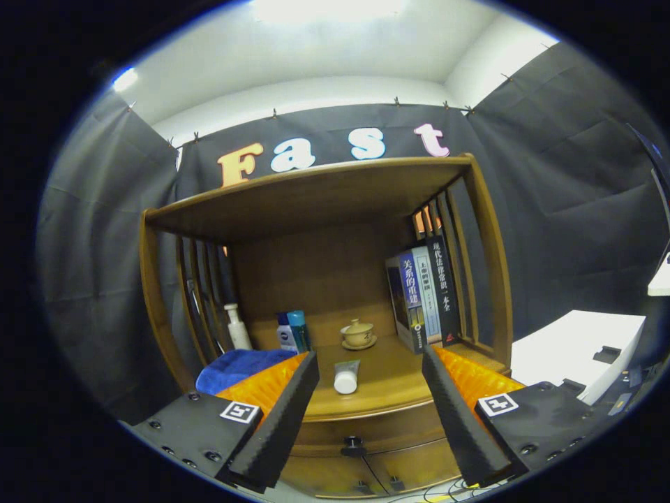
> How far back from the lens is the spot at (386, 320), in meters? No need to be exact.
0.62
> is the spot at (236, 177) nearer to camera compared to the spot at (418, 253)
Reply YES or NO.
NO
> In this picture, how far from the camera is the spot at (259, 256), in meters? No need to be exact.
0.66
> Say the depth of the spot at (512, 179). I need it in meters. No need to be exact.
0.96
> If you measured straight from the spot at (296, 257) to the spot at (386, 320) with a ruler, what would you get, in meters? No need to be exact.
0.33
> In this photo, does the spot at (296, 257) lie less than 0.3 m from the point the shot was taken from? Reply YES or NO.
NO
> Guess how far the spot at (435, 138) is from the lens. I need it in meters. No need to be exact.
1.17
